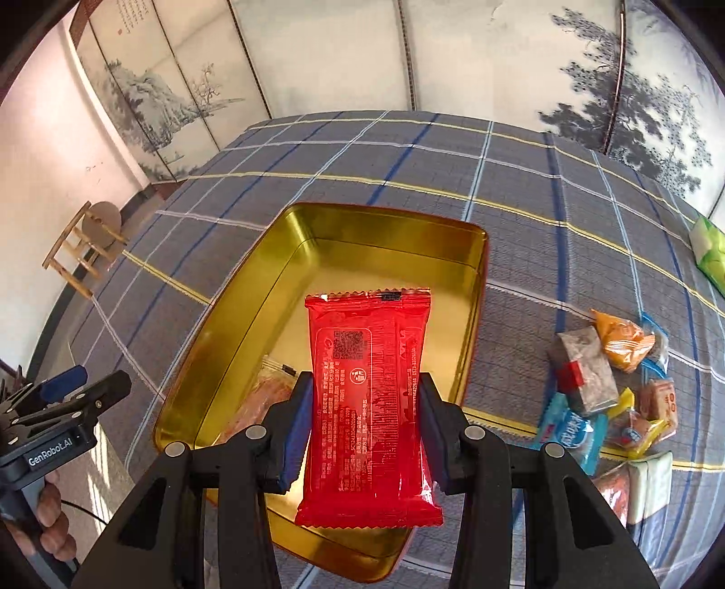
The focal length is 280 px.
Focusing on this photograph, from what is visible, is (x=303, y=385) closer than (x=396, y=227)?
Yes

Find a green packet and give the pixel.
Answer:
[708, 253]

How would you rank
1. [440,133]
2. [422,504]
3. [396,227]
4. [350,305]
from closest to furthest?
[422,504] → [350,305] → [396,227] → [440,133]

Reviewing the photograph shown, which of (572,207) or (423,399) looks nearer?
(423,399)

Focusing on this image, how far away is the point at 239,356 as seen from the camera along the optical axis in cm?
21.4

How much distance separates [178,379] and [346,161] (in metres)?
0.341

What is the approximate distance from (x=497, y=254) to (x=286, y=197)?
0.262 meters

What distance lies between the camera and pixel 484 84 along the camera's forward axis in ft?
1.432

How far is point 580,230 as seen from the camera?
22.8 centimetres

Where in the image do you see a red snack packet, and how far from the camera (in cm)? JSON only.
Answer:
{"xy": [369, 407], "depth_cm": 10.8}

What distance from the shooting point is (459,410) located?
8.7 centimetres

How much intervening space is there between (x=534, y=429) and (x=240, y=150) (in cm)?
65.2

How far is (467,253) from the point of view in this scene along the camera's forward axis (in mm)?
209

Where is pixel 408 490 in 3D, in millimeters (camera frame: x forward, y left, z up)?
(91, -17, -72)

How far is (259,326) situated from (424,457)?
6.99 inches

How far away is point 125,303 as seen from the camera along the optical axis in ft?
0.961

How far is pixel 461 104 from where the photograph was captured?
51.1 cm

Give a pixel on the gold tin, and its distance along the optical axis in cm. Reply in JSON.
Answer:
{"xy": [254, 299], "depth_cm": 22.5}

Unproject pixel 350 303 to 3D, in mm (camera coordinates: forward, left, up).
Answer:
(130, 6, 2)

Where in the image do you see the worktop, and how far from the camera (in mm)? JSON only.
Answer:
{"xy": [521, 172], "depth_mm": 294}

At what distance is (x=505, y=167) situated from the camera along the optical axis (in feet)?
0.997
